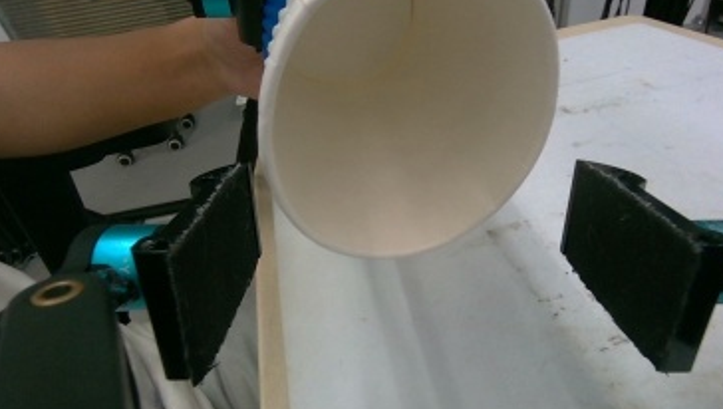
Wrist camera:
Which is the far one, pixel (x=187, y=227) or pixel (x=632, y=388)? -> pixel (x=632, y=388)
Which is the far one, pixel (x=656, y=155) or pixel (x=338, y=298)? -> pixel (x=656, y=155)
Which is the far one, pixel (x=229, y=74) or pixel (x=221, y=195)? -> pixel (x=229, y=74)
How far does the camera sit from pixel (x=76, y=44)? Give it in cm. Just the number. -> 34.5
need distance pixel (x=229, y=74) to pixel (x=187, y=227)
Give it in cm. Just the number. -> 28.7
